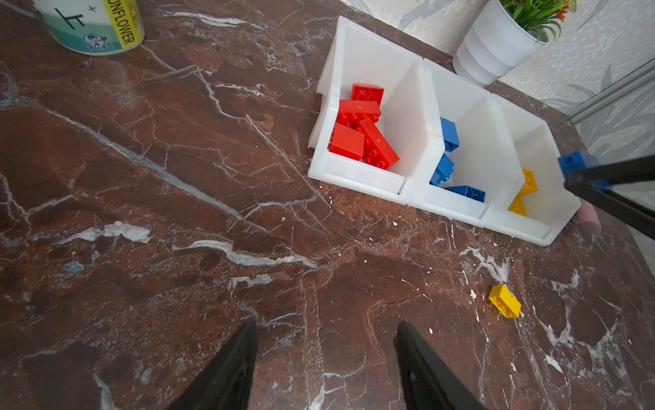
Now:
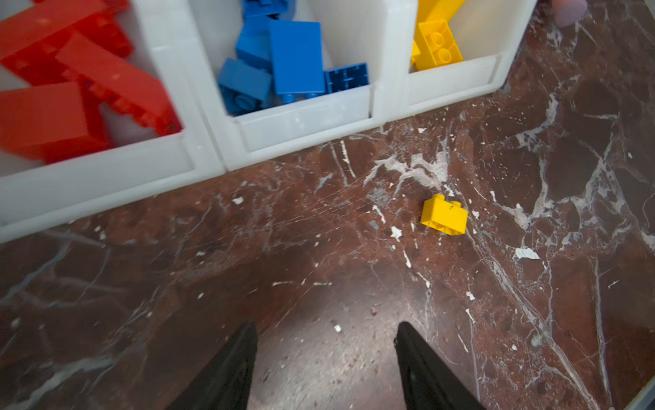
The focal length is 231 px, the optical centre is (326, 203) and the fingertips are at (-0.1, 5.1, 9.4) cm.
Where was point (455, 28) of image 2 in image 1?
[526, 201]
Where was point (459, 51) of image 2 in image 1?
[526, 213]
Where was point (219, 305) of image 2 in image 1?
[373, 273]
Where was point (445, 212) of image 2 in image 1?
[508, 297]
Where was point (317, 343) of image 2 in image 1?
[417, 331]
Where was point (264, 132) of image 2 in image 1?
[436, 197]
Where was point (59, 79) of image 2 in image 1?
[356, 130]
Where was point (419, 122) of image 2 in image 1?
[494, 239]
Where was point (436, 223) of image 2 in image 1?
[501, 301]
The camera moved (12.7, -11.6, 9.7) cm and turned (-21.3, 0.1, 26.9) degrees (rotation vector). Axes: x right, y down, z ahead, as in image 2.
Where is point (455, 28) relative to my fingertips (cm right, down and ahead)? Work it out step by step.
Match in image 1: (526, 201)
Lens distortion: small
Without the rotation = (526, 201) rotated by (21.3, -0.1, -26.9) degrees = (510, 4)
Parallax in x = 510 - 455 = 55 px
Pixels from centre = 510 - 326 = 184 px
Depth = (focal length · move right - pixels from centre · move ahead) / parallax = (231 · 12.7 - 184 · 9.7) / 55 = (2933.7 - 1784.8) / 55 = 1148.9 / 55 = 20.9 cm
Right of the camera ≈ 11.8 cm
Down from the camera ≈ -14.9 cm
From the fingertips = (right, down, depth) - fingertips = (11.8, -14.9, 20.9) - (-0.1, 5.1, 9.4) = (11.9, -20.0, 11.5) cm
Is that point where the fingertips would close? no
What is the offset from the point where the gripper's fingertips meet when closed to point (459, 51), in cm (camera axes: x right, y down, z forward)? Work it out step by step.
Match in image 1: (526, 213)
Lens distortion: small
Without the rotation = (526, 213) rotated by (21.3, -0.1, -26.9) degrees = (512, 19)
Parallax in x = 512 - 459 = 53 px
Pixels from centre = 512 - 326 = 186 px
Depth = (focal length · move right - pixels from centre · move ahead) / parallax = (231 · 12.7 - 186 · 9.7) / 53 = (2933.7 - 1804.2) / 53 = 1129.5 / 53 = 21.3 cm
Right of the camera ≈ 12.3 cm
Down from the camera ≈ -13.2 cm
From the fingertips = (right, down, depth) - fingertips = (12.3, -13.2, 21.3) - (-0.1, 5.1, 9.4) = (12.4, -18.3, 11.9) cm
Is that point where the fingertips would close? no
